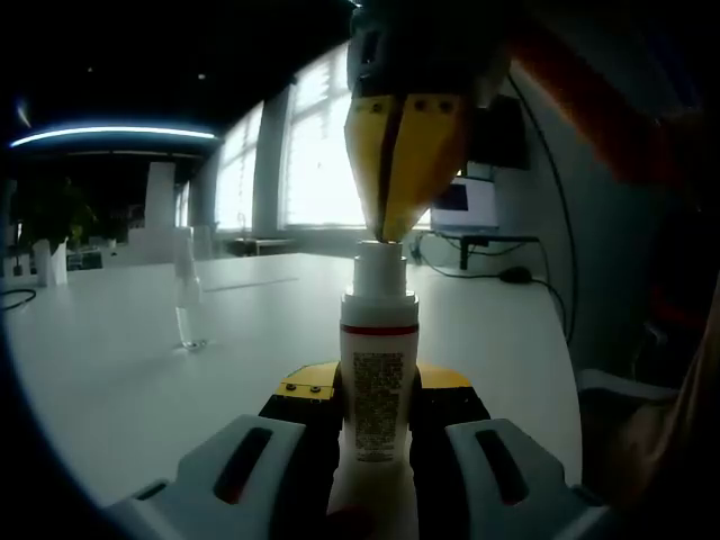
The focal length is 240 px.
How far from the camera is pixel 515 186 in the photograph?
0.911 m

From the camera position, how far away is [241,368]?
16.4cm

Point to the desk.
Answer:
[135,360]

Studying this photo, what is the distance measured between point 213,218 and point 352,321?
170.86 inches

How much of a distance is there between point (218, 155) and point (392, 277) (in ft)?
15.519

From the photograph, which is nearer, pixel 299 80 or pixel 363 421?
pixel 363 421

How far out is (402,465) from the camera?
0.083 metres

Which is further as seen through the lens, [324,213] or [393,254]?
[324,213]

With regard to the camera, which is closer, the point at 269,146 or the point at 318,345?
the point at 318,345

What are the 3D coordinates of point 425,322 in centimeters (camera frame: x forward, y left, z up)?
(29.3, -7.3, -7.7)

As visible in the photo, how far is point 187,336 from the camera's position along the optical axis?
7.03 inches

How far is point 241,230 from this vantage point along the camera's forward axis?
9.416ft

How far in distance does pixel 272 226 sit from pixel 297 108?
4.577ft

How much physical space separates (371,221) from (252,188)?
3.098m

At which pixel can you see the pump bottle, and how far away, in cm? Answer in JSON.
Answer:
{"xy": [379, 377], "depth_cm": 7.9}

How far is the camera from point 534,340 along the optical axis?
20.8 cm

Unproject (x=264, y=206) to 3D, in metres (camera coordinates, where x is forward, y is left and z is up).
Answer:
(2.470, 1.177, 0.629)

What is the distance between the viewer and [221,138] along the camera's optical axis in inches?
131.07

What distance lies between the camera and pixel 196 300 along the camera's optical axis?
7.22 inches
